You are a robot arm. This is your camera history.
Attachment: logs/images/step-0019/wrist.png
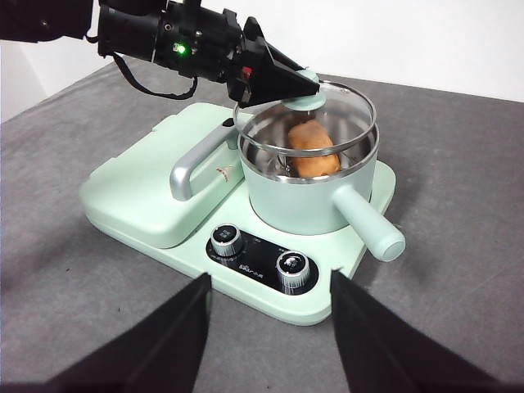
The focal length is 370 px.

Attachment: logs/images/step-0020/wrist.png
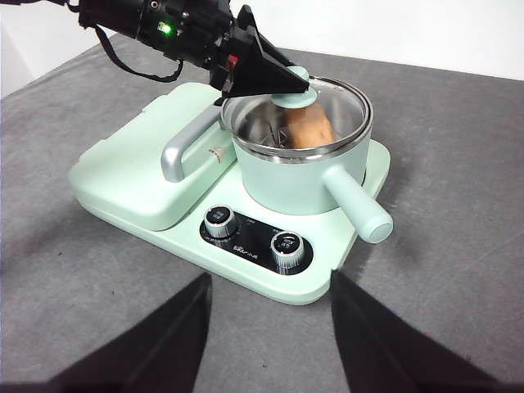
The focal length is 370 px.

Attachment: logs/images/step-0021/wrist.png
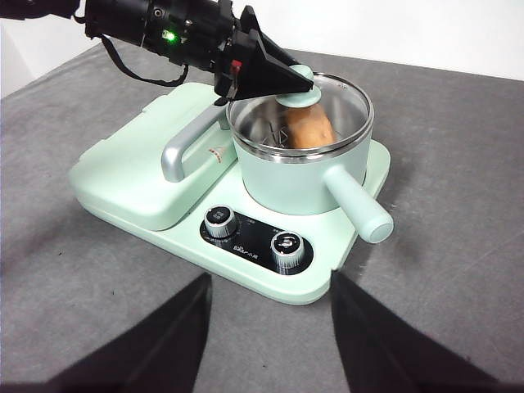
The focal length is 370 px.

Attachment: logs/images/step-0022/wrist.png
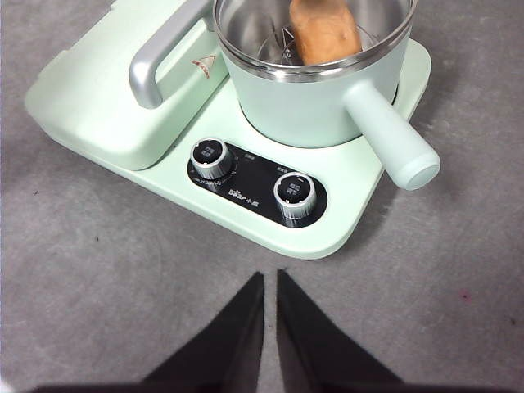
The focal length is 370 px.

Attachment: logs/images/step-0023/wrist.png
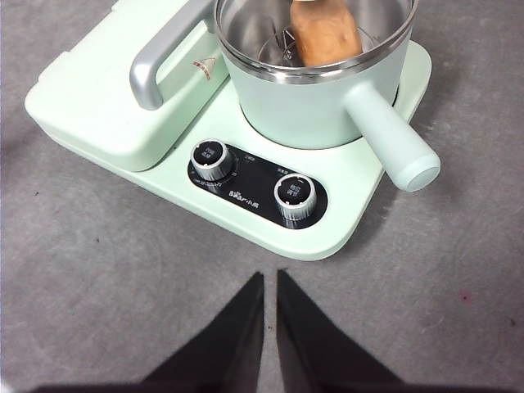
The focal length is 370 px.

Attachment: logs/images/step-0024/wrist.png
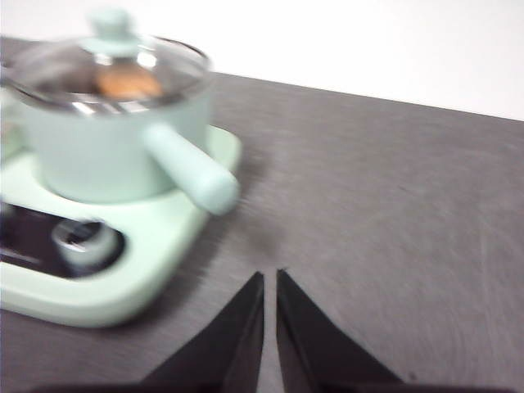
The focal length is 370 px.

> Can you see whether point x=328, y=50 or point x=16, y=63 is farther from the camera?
point x=328, y=50
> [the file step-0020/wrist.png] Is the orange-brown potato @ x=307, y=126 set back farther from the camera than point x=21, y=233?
no
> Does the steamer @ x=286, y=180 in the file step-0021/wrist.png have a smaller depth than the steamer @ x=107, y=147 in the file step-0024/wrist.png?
no
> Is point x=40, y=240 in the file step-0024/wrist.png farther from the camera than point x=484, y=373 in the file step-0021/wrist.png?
yes
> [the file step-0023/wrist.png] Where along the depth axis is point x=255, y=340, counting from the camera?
9.5 cm
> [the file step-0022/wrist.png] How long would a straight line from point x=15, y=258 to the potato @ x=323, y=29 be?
37.2 cm
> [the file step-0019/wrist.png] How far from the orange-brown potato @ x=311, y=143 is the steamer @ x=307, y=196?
6.8 cm
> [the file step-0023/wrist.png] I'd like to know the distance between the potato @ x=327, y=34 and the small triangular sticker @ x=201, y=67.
12.8 cm
